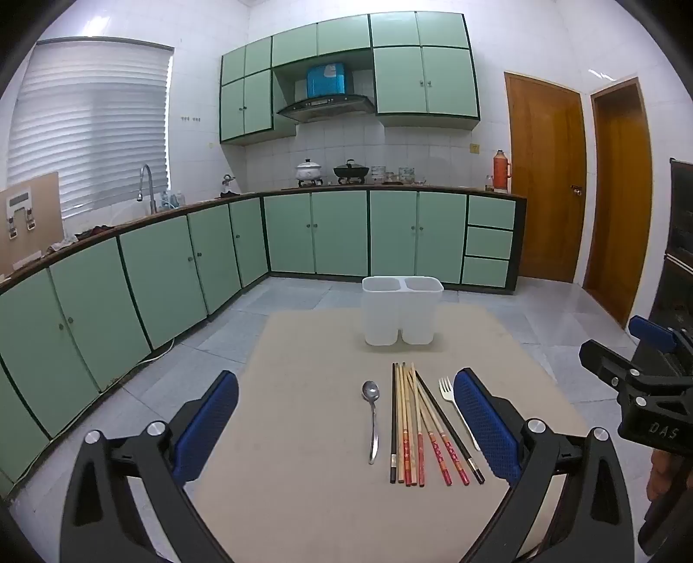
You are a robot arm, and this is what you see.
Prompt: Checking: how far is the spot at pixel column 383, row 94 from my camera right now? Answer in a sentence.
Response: Relative to the camera, the spot at pixel column 383, row 94 sits at a depth of 1.56 m.

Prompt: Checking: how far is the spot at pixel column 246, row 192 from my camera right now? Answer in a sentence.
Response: Relative to the camera, the spot at pixel column 246, row 192 sits at a depth of 2.62 m.

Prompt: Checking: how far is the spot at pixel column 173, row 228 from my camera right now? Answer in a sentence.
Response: Relative to the camera, the spot at pixel column 173, row 228 sits at a depth of 1.26 m.

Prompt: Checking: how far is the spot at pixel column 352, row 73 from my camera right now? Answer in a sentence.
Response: Relative to the camera, the spot at pixel column 352, row 73 sits at a depth of 1.85 m.

